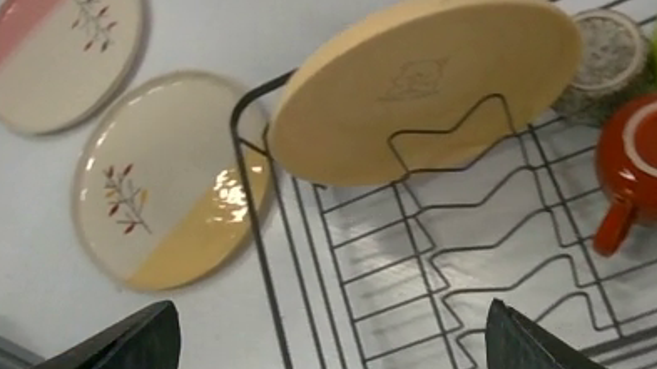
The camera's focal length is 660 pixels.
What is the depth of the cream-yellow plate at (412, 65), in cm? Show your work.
Physical size ≈ 18.4 cm
Edges: (273, 122), (581, 44)
Apparent size = √((581 − 273)² + (122 − 44)²) = 318 px
Depth = focal length × physical size ÷ apparent size = 660 × 18.4 ÷ 318 = 38.2 cm
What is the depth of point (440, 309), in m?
0.484
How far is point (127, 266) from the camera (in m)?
0.586
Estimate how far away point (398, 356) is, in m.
0.486
